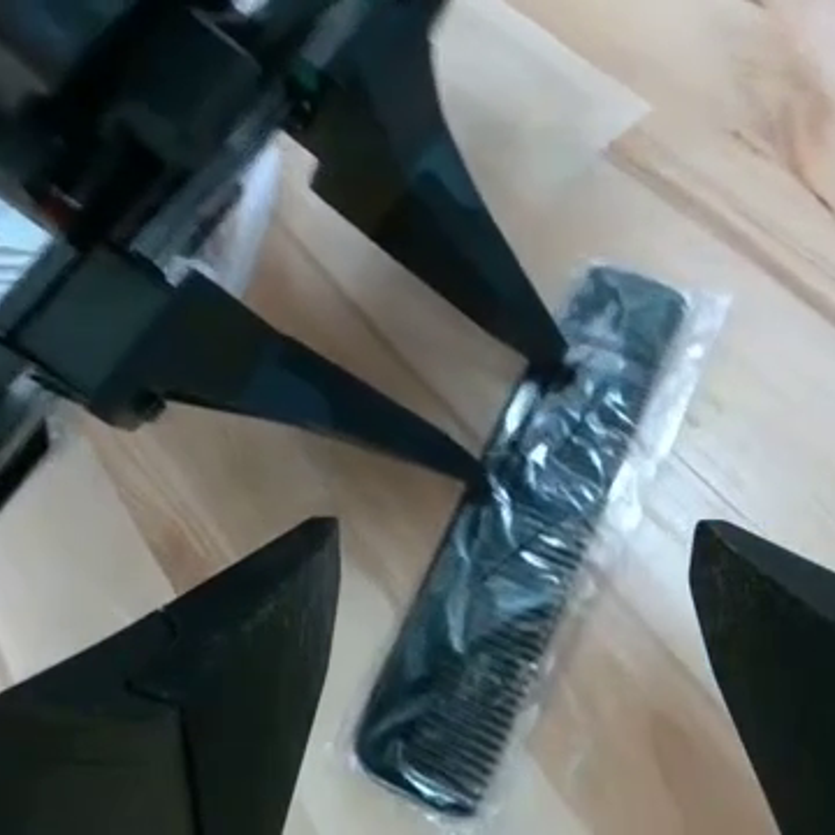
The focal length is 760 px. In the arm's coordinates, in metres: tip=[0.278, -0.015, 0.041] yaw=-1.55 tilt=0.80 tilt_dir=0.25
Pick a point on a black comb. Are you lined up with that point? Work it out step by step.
Black comb: at (462, 664)
Where the gripper would land if it went straight down: (555, 612)
Gap right in the picture ≈ -0.019 m
Gap up in the picture ≈ -0.011 m
Picture right, in the arm's axes = (cos(yaw), sin(yaw)) = (cos(-1.55), sin(-1.55)) = (0.021, -1.000)
Picture up, in the arm's axes = (-sin(yaw), cos(yaw)) = (1.000, 0.021)
Move = gap right × picture right + gap up × picture up = -0.019 × (0.021, -1.000) + (-0.011) × (1.000, 0.021) = (-0.011, 0.019) m
Goal = tip + move = (0.278, -0.015) + (-0.011, 0.019) = (0.267, 0.004) m
Length of the move = √((-0.011)² + 0.019²) = 0.022 m
Lined up (within 0.02 m)? 0.022 ≥ 0.02, so no
